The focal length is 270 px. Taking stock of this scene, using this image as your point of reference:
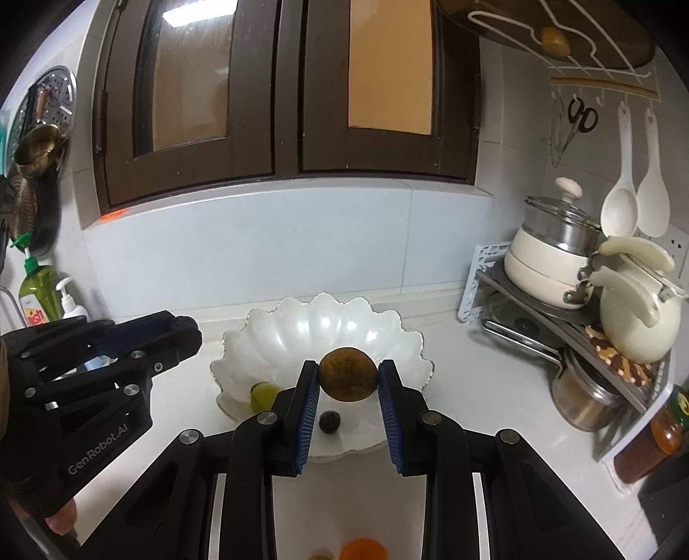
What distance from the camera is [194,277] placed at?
1.271 ft

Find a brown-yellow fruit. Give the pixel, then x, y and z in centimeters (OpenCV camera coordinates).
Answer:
(348, 375), at (0.0, 3.4, 11.2)

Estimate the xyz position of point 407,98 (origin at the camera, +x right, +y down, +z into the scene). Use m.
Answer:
(0.110, -0.366, 0.386)

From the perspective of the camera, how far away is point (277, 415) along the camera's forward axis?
3.12 inches

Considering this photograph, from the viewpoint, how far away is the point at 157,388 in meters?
0.328

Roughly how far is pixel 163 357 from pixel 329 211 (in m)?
0.331

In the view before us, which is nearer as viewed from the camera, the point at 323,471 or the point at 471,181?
the point at 323,471

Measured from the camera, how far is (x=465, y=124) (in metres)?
0.413

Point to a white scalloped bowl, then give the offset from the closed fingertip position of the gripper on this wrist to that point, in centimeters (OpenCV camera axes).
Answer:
(276, 340), offset (-11.6, 3.5, 28.1)

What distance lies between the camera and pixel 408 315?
515 mm

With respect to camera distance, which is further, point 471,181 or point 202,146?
point 471,181

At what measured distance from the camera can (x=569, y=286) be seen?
0.935ft

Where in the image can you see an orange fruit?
[364,552]

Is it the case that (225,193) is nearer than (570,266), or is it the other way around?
(570,266)

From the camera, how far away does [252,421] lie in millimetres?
75

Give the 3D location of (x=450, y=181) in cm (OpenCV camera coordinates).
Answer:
(20.6, -23.2, 47.4)

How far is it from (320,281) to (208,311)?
207mm

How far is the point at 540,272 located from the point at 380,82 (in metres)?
0.413

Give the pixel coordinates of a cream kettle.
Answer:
(637, 310)

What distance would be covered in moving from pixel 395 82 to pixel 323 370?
1.633 ft

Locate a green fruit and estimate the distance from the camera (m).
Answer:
(264, 394), 0.288 m

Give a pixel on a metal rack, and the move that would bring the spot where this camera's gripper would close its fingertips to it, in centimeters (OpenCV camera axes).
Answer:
[573, 319], offset (32.8, -0.2, 15.5)

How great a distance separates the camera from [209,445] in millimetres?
66
